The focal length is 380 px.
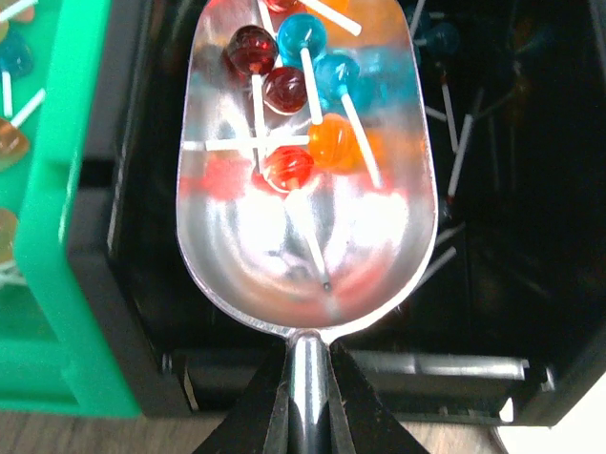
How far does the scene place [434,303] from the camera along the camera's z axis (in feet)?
0.471

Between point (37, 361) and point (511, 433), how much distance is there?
154mm

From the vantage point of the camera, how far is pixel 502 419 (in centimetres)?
10.7

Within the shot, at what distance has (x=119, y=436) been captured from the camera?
0.136 metres

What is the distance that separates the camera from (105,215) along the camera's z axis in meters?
0.075

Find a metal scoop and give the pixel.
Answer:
(282, 274)

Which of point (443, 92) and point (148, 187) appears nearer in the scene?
point (148, 187)

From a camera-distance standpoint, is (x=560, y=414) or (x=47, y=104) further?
(x=560, y=414)

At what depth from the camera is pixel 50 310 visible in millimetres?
84

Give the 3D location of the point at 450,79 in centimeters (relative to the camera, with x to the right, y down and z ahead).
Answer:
(6.6, -6.6, 16.7)

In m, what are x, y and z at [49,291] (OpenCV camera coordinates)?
(-0.054, 0.014, 0.080)

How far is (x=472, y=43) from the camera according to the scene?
0.166m

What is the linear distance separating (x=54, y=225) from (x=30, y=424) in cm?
11.1

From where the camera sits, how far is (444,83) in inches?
6.54

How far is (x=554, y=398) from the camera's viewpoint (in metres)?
0.098

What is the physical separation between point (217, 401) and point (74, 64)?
91mm

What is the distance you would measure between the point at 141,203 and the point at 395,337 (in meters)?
0.102
